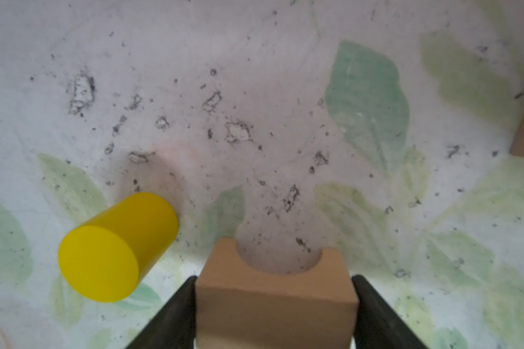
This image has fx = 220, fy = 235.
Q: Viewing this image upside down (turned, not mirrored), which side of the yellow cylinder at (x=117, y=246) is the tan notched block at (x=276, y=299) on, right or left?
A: Left
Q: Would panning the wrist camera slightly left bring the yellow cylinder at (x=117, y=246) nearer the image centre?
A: Yes
